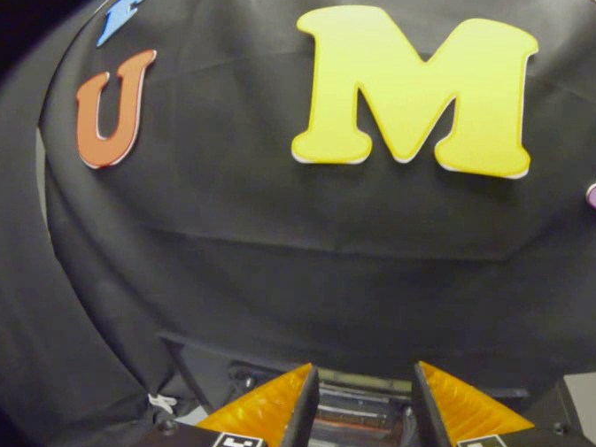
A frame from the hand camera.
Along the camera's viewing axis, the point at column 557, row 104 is 27.3 cm out.
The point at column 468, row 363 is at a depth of 48.1 cm.
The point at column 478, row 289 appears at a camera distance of 43.7 cm.
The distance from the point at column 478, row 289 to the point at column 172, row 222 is 63.1 cm.
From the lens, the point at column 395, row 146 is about 38.1 cm away.
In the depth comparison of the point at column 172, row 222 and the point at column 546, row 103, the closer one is the point at column 546, row 103.
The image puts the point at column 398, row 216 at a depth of 42.9 cm.
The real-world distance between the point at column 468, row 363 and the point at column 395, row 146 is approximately 55.4 cm.
